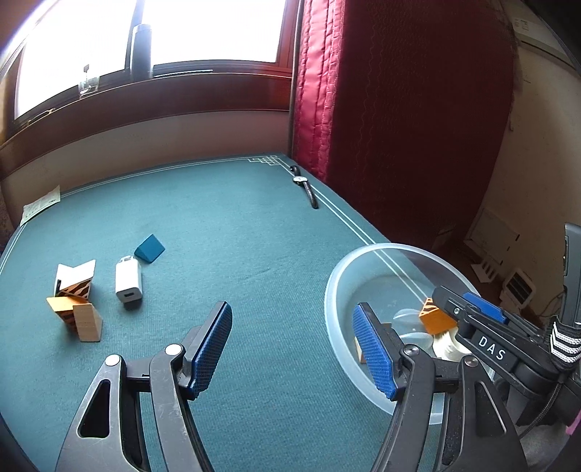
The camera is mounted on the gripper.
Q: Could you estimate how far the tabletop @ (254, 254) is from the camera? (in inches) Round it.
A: 11 inches
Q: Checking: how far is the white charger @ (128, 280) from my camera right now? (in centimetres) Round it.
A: 19 centimetres
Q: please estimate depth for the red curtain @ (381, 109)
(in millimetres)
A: 405 millimetres
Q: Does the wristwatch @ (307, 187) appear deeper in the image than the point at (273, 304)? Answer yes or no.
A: yes
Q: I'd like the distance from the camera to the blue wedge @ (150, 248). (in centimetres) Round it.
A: 24 centimetres
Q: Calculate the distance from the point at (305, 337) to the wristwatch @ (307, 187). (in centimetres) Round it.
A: 29 centimetres
